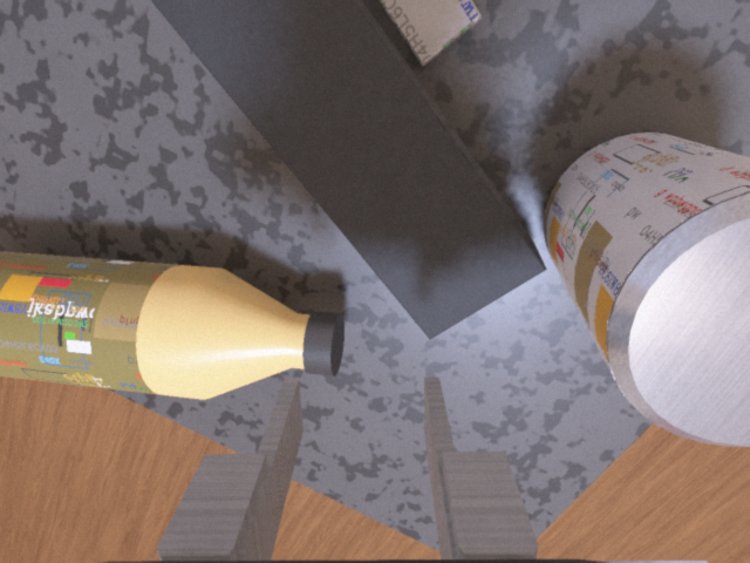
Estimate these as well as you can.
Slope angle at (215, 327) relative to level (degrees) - 43 degrees
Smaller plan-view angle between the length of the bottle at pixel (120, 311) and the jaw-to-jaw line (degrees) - 2 degrees
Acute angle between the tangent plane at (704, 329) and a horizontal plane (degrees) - 0 degrees
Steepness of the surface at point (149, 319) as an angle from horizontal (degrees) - 38 degrees
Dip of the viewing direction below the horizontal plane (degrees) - 65 degrees
